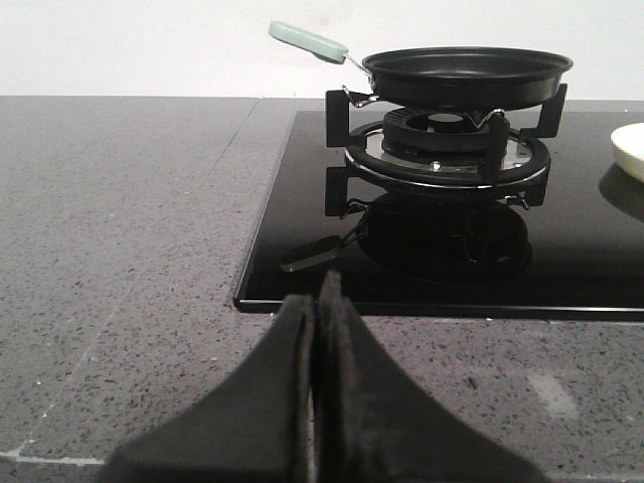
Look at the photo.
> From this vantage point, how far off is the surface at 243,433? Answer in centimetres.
The depth of the surface at 243,433 is 6 centimetres.
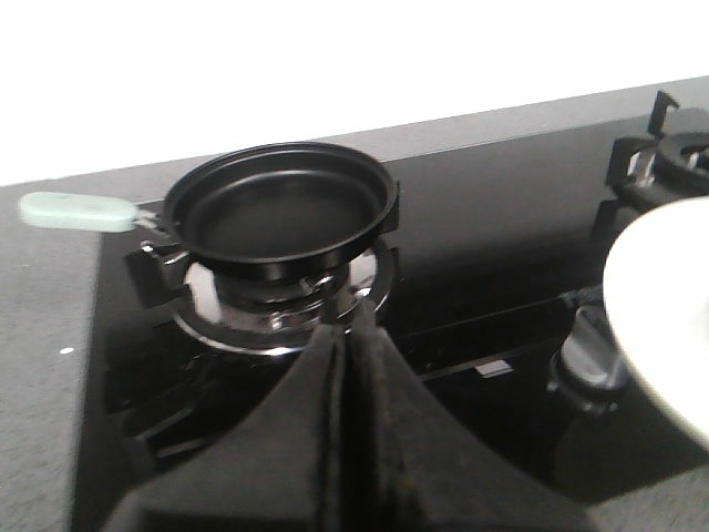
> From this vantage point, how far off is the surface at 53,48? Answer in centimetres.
The depth of the surface at 53,48 is 54 centimetres.
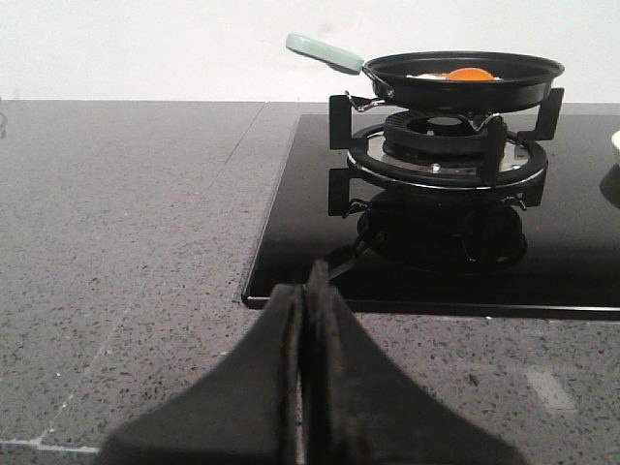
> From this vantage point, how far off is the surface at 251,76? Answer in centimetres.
The depth of the surface at 251,76 is 70 centimetres.
